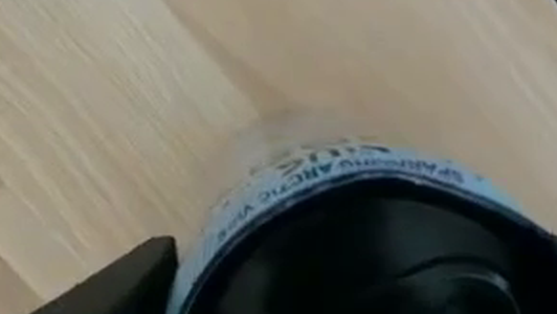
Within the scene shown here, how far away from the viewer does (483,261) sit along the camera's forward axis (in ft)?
0.27

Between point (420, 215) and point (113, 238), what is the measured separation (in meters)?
0.17

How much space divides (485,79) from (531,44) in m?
0.02

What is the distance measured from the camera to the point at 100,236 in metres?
0.23

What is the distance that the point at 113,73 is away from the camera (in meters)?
0.22

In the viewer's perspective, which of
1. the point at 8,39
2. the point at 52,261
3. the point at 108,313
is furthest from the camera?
the point at 52,261

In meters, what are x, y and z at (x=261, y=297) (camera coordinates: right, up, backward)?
(-0.002, -0.019, -0.083)

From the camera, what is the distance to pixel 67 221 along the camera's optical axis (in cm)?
22.5

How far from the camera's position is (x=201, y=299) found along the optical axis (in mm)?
83

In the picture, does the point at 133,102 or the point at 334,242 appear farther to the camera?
the point at 133,102

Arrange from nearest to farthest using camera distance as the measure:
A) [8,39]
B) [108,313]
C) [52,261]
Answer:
[108,313], [8,39], [52,261]

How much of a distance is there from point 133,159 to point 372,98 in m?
0.09

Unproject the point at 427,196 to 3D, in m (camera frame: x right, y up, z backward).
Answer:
(0.020, -0.005, -0.083)

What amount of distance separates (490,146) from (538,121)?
20mm

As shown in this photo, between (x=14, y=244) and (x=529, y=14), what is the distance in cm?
22.9

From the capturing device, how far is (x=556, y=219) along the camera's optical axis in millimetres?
234

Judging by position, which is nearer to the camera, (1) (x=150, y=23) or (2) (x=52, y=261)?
(1) (x=150, y=23)

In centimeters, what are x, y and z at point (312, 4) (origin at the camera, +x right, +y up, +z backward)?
(1.2, 5.4, -22.1)

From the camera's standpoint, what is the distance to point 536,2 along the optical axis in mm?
224

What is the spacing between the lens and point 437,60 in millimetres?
225

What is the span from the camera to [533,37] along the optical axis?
0.23 m

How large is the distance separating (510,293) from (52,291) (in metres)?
0.23

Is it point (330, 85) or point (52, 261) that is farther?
point (52, 261)
